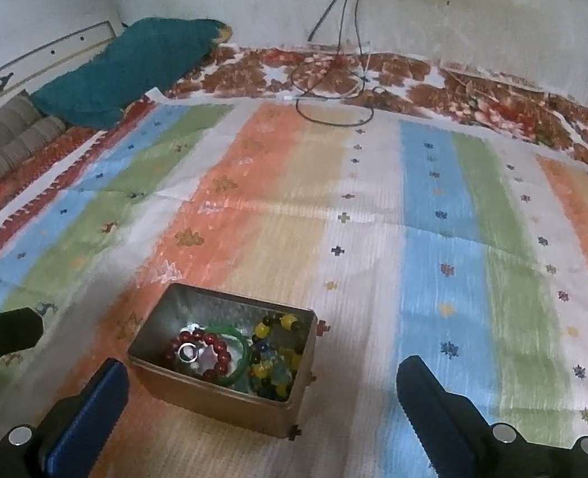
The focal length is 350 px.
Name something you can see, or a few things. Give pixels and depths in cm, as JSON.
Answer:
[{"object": "bedspread", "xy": [484, 87], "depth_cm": 83.9}]

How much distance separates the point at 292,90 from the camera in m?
0.85

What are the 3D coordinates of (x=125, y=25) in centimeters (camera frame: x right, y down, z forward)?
(-64.8, -88.0, 108.7)

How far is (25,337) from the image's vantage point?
11.1 cm

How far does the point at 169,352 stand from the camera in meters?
0.31

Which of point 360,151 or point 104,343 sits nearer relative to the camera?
point 104,343

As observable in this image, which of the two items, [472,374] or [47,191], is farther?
[47,191]

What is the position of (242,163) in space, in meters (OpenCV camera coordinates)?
(-0.086, -0.131, 0.585)

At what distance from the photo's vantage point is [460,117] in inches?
30.44

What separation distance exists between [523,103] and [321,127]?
642 mm

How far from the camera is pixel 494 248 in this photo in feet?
1.42

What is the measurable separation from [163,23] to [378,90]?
0.77 metres

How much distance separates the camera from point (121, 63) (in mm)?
819

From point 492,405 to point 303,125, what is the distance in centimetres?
60.0

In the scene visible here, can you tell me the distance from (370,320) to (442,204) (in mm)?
253

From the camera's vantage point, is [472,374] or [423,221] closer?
[472,374]

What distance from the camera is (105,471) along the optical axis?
21.2 centimetres

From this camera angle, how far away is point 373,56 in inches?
37.38
